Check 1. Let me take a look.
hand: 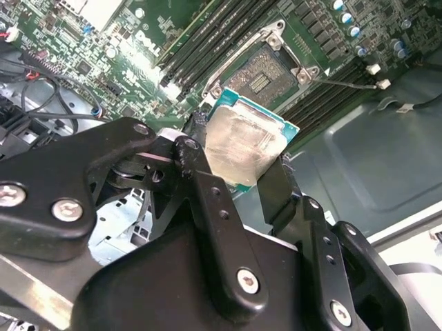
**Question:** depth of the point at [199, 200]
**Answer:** It's 8.1 cm away.

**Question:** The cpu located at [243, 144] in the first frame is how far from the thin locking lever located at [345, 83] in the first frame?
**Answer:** ~18.2 cm

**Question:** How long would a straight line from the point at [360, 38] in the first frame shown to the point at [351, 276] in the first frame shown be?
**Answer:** approx 22.9 cm

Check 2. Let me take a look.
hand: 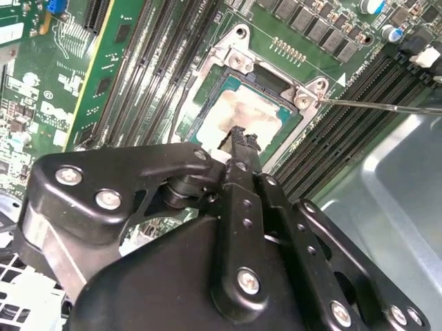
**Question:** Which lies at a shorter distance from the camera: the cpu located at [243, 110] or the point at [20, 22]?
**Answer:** The point at [20, 22] is closer.

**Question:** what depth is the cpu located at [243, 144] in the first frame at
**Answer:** It's roughly 14.3 cm from the lens.

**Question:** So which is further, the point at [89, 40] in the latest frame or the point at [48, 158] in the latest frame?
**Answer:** The point at [89, 40] in the latest frame.

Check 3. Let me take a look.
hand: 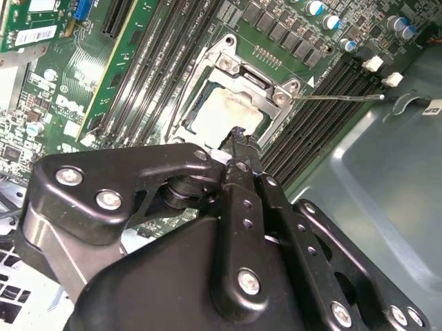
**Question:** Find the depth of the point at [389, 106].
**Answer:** That's 19.8 cm.

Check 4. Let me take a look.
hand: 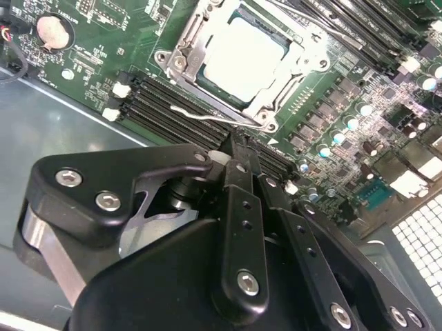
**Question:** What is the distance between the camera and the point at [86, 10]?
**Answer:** Close to 17.2 cm.

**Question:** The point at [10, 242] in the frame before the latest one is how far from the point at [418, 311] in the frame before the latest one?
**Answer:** Somewhere around 30.9 cm.

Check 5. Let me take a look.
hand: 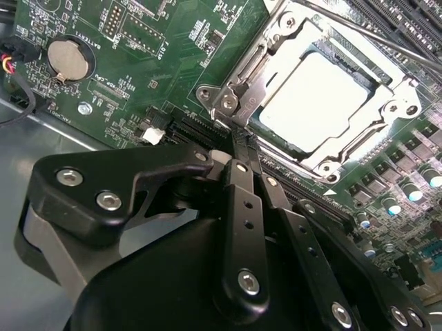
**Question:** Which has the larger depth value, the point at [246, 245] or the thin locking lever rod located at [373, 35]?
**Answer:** I'd go with the thin locking lever rod located at [373, 35].

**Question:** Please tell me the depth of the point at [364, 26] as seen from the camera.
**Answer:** The depth is 12.1 cm.

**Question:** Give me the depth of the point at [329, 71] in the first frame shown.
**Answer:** About 26.5 cm.

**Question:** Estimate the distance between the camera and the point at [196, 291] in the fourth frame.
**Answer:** I'd estimate 6.3 cm.

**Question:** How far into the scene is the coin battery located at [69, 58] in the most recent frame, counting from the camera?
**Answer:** Depth: 13.4 cm.

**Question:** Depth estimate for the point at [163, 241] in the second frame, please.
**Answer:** Somewhere near 7.0 cm.

